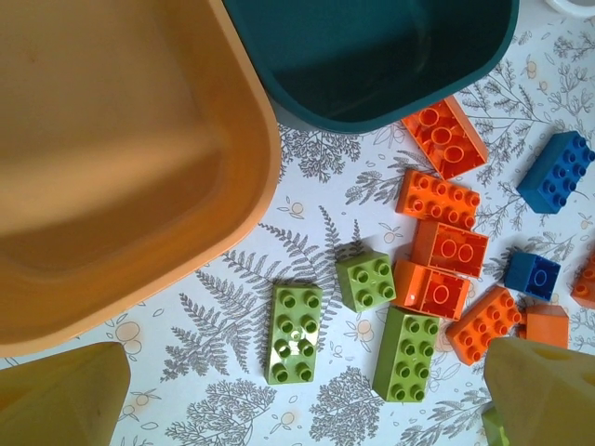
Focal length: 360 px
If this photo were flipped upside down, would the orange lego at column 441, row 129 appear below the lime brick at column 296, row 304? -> yes
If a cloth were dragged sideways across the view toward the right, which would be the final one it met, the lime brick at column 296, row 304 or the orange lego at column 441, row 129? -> the orange lego
